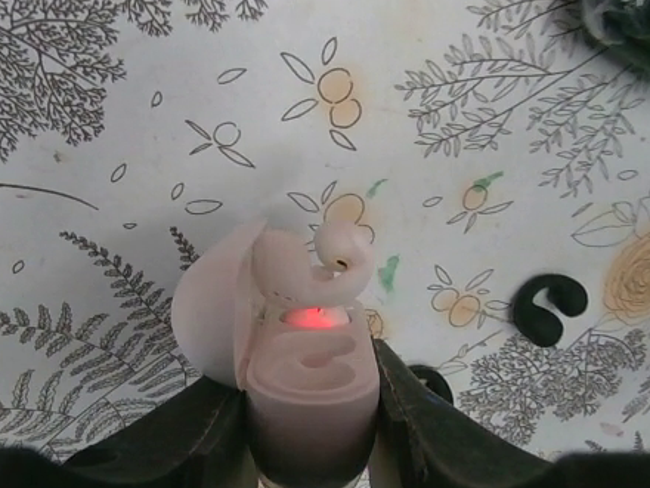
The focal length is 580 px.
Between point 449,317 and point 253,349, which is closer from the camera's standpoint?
point 253,349

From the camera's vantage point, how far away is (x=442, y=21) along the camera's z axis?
15.8 cm

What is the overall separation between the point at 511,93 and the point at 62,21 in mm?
121

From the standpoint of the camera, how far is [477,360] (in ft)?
0.701

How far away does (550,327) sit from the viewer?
20.1 cm

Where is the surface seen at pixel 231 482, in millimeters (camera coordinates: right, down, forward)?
(-14, 35, 83)

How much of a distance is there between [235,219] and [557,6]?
4.25 inches

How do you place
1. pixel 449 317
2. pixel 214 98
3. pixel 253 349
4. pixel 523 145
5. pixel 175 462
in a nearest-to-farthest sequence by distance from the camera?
pixel 175 462 → pixel 253 349 → pixel 214 98 → pixel 523 145 → pixel 449 317

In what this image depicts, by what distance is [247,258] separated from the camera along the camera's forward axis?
0.367 feet

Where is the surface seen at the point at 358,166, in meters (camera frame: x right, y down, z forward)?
(0.010, -0.022, 0.168)

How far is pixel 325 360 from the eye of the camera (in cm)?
11.0

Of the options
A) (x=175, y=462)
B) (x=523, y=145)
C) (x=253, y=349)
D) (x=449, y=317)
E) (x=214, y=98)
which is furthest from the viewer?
(x=449, y=317)

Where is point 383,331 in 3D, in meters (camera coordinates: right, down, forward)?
(0.020, 0.030, 0.196)

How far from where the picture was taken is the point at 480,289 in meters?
0.200

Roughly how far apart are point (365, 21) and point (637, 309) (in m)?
0.158

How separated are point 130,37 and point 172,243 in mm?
54

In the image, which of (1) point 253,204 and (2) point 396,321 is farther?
(2) point 396,321

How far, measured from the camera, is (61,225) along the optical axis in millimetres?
151

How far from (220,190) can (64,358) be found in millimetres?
68

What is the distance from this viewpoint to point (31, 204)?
0.482ft

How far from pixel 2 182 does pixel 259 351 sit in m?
0.083

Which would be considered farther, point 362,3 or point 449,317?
point 449,317

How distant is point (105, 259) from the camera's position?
0.158 metres
